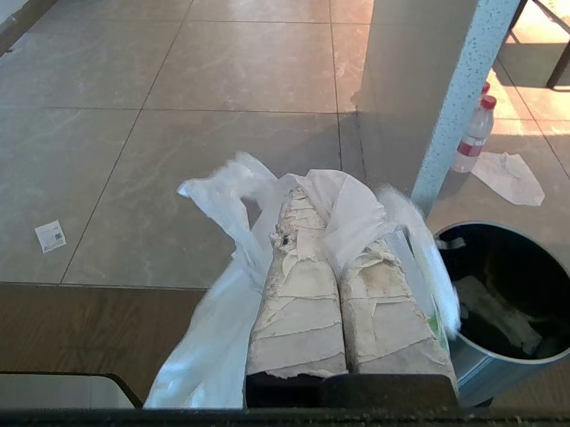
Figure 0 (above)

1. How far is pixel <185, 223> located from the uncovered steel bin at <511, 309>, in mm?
Somewhere around 693 millimeters.
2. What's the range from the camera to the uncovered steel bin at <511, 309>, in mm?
Approximately 535 millimeters.
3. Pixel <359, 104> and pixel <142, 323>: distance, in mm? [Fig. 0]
848 millimeters or so.
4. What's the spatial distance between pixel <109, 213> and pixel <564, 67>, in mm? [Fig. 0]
Best guess: 1499 millimeters.
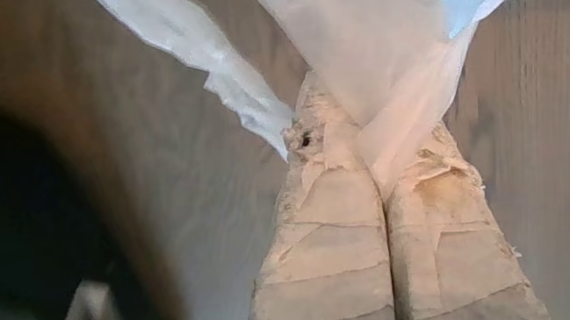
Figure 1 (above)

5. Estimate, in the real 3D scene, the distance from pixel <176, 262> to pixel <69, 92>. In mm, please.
Around 243 millimeters.
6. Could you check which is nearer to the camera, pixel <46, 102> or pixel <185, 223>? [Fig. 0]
Pretty sure it's pixel <185, 223>.
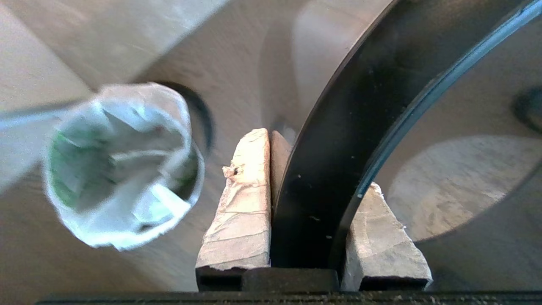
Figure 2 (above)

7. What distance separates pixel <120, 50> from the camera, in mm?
Approximately 613 millimeters.
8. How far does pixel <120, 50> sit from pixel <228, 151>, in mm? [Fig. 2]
Estimated: 338 millimeters.
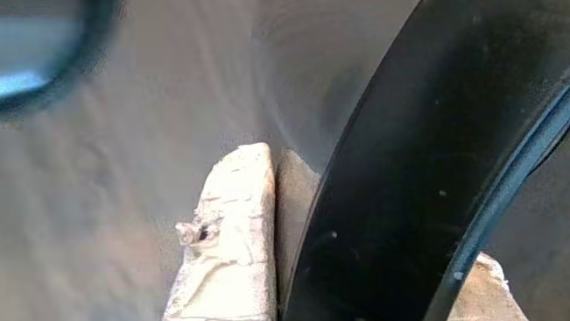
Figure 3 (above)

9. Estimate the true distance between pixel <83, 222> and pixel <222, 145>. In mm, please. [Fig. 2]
Approximately 374 millimeters.
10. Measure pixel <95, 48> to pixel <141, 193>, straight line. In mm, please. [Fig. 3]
I'd say 123 millimeters.
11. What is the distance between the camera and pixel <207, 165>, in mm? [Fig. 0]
Somewhere near 1063 millimeters.
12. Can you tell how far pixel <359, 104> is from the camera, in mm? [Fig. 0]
Depth: 1164 millimeters.
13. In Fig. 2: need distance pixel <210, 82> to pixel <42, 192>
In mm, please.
Estimated: 465 millimeters.
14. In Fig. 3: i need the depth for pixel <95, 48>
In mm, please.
About 455 millimeters from the camera.
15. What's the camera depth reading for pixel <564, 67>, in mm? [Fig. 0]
Close to 1272 millimeters.
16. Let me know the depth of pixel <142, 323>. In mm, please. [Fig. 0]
About 768 millimeters.
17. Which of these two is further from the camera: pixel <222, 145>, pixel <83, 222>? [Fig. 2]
I'd go with pixel <222, 145>.
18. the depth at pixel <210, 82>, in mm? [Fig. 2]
677 millimeters, roughly.
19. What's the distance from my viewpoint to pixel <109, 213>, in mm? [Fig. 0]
About 949 millimeters.
